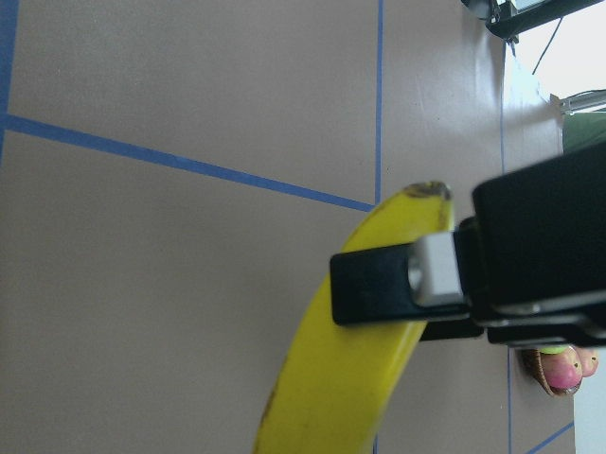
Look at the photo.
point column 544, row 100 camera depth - 42 in
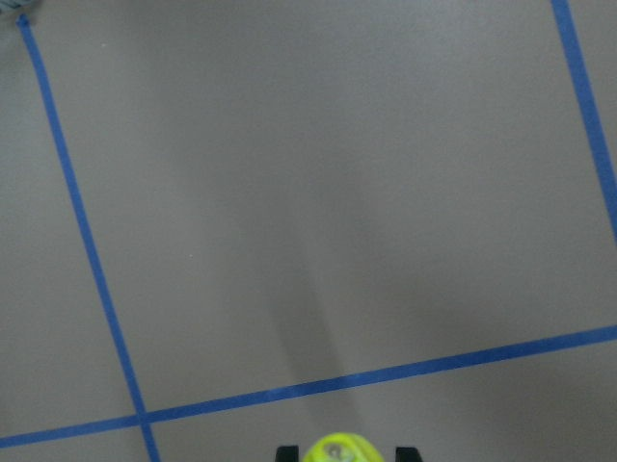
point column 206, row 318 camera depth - 15 in
